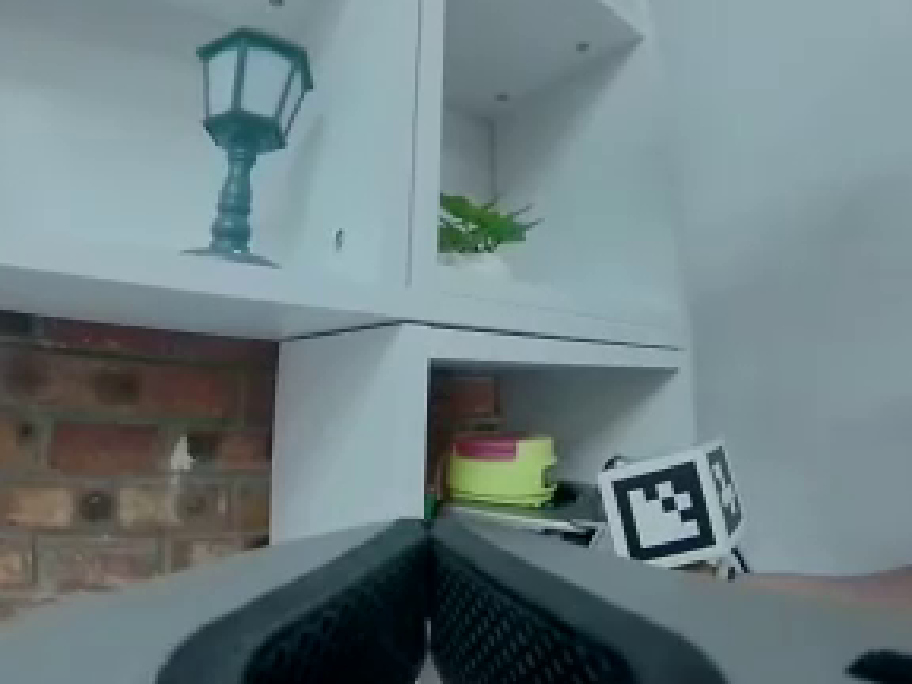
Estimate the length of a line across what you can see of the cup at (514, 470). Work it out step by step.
True span ≈ 7.6 cm
Endpoints: (448, 466), (552, 473)
Span in pixels = √((552 - 448)² + (473 - 466)²) = 104 px
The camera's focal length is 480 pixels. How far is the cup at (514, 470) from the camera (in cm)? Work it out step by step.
Distance = focal length · true span / span in pixels = 480 · 7.6 / 104 = 35.1 cm
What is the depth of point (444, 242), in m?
0.405
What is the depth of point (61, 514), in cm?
35.9
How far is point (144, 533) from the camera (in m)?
0.399
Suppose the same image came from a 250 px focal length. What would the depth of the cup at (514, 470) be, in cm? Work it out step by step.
Distance = focal length · true span / span in pixels = 250 · 7.6 / 104 = 18.3 cm
